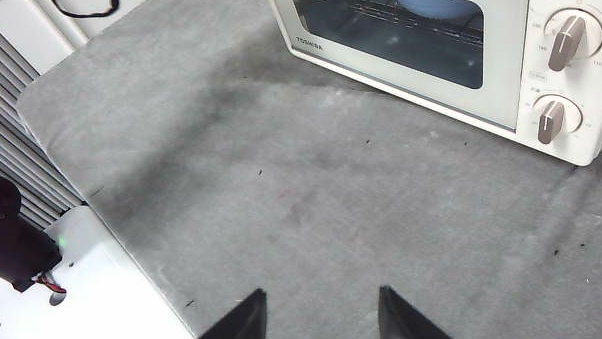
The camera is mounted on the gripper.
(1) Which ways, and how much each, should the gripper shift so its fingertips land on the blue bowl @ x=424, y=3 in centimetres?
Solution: Right 8.4 cm, up 8.4 cm, forward 29.4 cm
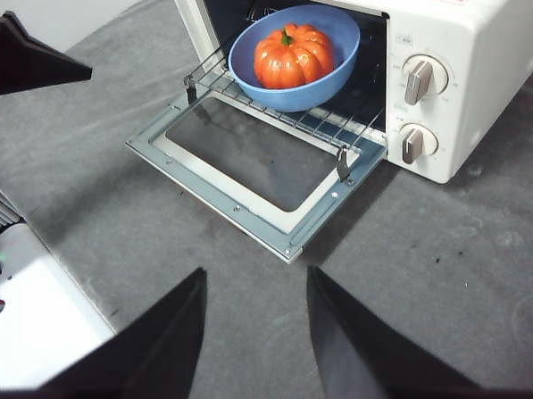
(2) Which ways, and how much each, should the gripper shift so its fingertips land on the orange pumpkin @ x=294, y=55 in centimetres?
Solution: Right 3.8 cm, up 4.6 cm, forward 30.6 cm
